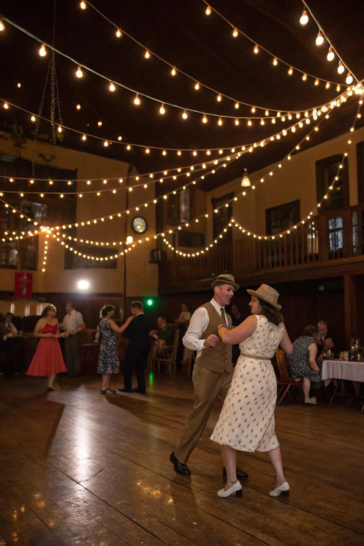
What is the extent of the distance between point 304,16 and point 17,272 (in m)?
9.62

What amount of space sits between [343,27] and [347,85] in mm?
1043

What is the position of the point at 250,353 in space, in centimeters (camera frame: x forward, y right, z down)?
(326, 47, 55)

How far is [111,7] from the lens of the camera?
30.0 feet

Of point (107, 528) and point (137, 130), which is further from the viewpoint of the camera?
point (137, 130)

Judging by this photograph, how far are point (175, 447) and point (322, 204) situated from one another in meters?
8.75

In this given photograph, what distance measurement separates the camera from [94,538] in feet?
8.67

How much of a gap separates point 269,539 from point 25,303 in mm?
11118

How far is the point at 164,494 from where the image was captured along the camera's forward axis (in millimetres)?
3334

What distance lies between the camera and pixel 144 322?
793 centimetres

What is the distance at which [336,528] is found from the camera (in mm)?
2812

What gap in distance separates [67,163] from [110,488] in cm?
1149

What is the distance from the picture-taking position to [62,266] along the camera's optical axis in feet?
43.3

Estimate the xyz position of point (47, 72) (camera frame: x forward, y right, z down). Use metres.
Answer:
(9.98, -2.82, -4.21)

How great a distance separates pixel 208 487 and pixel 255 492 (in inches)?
13.7

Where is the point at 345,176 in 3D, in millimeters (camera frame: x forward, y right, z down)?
(10695, 3684, -2180)

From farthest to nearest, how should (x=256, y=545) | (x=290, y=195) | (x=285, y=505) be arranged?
(x=290, y=195)
(x=285, y=505)
(x=256, y=545)

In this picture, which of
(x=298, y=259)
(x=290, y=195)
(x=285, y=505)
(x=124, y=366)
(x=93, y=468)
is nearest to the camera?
(x=285, y=505)

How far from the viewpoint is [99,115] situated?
12.3 metres

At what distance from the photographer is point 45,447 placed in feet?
15.4

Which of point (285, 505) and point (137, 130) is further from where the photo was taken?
point (137, 130)

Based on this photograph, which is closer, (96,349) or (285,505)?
(285,505)

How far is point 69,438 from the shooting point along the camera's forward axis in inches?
197
